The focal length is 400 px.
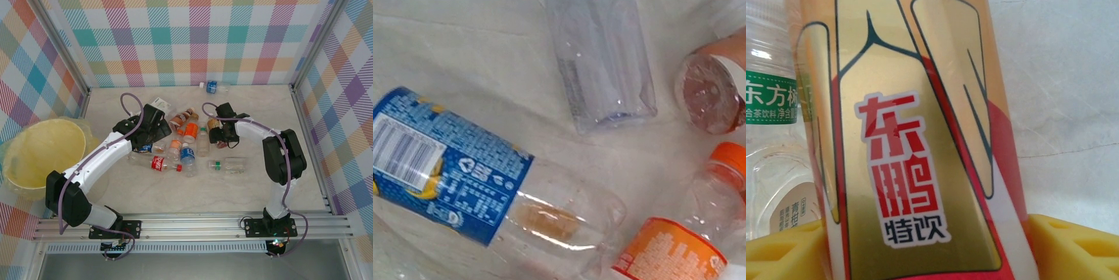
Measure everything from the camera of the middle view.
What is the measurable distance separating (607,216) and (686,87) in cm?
11.0

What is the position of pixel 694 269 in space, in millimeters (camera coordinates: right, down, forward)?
(74, 71, 208)

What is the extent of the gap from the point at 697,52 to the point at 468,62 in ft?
0.473

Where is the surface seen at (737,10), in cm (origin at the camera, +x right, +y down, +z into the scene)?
(11.8, -8.7, 26.3)

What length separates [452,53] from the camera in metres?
0.268

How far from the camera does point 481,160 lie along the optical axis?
20.2cm

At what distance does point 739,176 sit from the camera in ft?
0.800

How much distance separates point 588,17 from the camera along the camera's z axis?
23.3 centimetres

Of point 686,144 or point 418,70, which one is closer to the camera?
point 418,70

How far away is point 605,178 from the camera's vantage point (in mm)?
270

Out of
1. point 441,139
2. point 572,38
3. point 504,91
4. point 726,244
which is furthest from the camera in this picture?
point 504,91

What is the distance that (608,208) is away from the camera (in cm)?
22.1

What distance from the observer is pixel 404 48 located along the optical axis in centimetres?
26.4

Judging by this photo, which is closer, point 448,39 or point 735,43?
point 735,43

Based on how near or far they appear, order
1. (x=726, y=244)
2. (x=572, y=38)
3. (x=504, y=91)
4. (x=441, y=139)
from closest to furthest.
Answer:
(x=441, y=139) → (x=726, y=244) → (x=572, y=38) → (x=504, y=91)

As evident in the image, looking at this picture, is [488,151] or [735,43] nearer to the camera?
[488,151]

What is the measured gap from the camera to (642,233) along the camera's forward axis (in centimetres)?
23.5

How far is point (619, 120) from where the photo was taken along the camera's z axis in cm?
24.7

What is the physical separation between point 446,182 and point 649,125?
5.81 inches

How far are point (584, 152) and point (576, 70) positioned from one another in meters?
0.058

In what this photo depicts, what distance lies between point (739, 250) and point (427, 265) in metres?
0.185

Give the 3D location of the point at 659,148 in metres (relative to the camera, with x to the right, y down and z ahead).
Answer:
(0.071, 0.006, 0.280)
